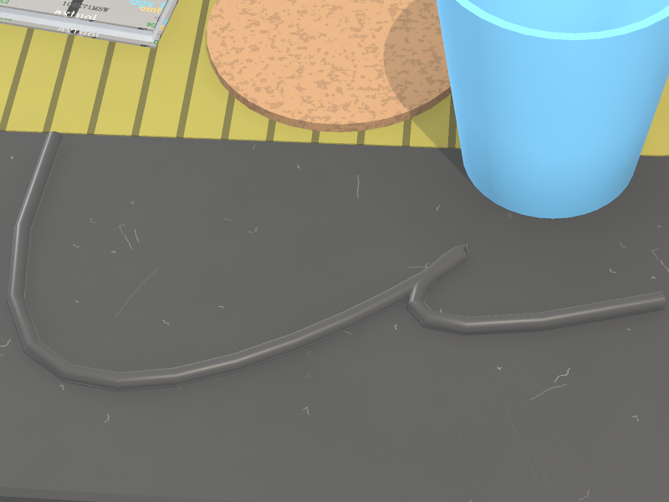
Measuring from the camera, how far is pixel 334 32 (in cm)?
65.8

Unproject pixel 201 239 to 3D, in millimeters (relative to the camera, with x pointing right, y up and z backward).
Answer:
(-45, 4, -599)

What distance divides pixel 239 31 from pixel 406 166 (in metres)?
0.090

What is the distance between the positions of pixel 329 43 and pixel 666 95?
123 mm

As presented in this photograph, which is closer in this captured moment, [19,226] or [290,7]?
[19,226]

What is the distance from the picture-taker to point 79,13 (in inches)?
26.01

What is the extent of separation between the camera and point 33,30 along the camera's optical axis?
670 mm

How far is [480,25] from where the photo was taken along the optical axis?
1.746 ft

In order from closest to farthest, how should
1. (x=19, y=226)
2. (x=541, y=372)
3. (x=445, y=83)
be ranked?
(x=541, y=372) < (x=19, y=226) < (x=445, y=83)

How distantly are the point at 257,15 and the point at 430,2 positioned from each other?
6.5cm

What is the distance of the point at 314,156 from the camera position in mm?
623

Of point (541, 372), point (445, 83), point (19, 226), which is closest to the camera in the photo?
point (541, 372)

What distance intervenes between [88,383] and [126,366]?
14mm

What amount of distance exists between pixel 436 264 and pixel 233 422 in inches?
3.41

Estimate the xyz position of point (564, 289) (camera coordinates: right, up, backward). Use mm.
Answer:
(75, -12, -581)

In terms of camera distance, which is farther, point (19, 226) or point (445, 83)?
point (445, 83)

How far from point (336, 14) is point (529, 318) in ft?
0.523

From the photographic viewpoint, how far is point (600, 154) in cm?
57.3

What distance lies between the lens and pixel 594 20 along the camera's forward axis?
60.9cm

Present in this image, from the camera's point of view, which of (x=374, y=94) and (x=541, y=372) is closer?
(x=541, y=372)

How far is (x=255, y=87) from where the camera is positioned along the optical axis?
2.100ft

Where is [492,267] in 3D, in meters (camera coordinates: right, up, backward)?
(0.052, -0.005, -0.588)

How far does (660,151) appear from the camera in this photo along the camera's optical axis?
2.030 feet
